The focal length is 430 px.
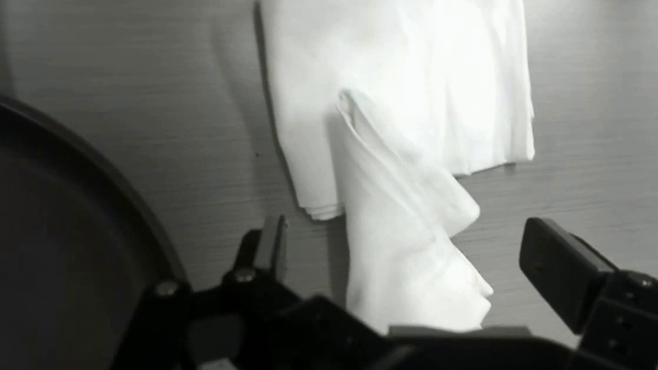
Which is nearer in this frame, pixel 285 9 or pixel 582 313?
pixel 582 313

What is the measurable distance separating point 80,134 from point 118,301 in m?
0.114

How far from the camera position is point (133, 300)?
0.952 feet

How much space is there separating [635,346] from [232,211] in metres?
0.250

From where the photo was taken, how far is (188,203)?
295mm

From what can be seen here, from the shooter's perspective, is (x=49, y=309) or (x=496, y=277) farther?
(x=496, y=277)

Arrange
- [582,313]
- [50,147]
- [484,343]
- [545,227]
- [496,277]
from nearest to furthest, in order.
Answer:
[484,343]
[582,313]
[545,227]
[50,147]
[496,277]

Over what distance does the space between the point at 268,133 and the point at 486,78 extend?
162mm

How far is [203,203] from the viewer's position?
0.297 metres

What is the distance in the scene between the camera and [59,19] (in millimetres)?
265

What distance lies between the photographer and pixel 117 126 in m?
0.280

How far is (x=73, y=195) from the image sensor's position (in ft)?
0.885

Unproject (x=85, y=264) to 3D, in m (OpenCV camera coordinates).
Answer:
(-0.159, 0.052, 0.281)

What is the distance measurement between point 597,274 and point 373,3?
0.717ft

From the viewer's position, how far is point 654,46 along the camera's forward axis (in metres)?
0.362

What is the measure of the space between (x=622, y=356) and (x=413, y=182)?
0.198m

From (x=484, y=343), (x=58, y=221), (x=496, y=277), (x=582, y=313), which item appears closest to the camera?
(x=484, y=343)

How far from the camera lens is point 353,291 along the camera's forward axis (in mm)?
284

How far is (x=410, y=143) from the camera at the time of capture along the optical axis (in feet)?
0.970

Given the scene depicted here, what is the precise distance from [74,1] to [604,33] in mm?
387

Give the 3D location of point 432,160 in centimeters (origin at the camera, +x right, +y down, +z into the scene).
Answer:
(7.2, -1.7, 30.3)

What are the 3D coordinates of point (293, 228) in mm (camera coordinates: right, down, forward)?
(-26, 31, 313)

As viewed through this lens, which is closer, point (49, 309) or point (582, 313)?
point (582, 313)
